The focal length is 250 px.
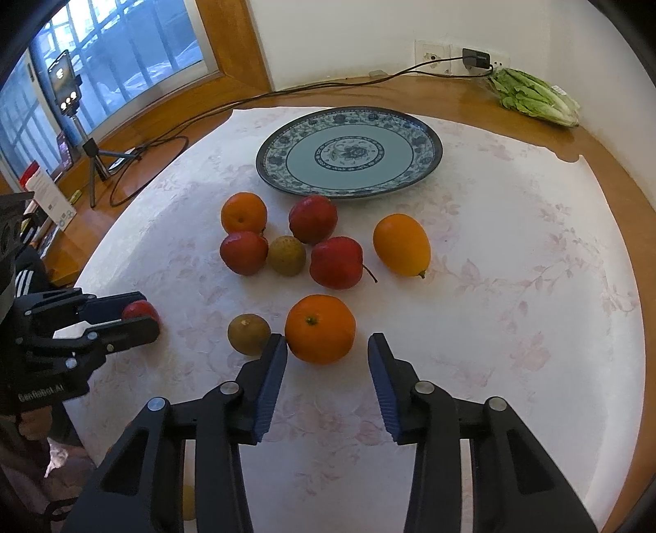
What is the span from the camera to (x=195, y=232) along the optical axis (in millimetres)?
204

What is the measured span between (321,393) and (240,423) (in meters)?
0.06

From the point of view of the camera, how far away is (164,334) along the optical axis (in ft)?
0.50

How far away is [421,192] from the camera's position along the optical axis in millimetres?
189

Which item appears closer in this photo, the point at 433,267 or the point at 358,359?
the point at 358,359

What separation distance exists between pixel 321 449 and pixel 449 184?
21.6 cm

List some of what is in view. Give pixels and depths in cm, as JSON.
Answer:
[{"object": "brown fruit", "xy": [248, 334], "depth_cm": 12.6}]

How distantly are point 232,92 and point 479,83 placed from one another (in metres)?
0.52

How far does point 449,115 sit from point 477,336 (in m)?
0.33

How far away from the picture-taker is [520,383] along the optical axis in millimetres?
101

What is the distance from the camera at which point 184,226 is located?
0.697ft

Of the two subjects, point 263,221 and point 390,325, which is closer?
point 390,325

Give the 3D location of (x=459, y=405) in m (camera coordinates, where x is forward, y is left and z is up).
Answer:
(0.071, -0.045, -0.045)

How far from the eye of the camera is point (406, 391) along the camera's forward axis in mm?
78

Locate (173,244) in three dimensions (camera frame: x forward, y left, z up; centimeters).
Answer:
(20.1, 14.4, 2.9)

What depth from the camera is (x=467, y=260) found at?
0.15 metres

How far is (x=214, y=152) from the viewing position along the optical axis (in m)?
0.29

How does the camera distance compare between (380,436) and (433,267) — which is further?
(433,267)
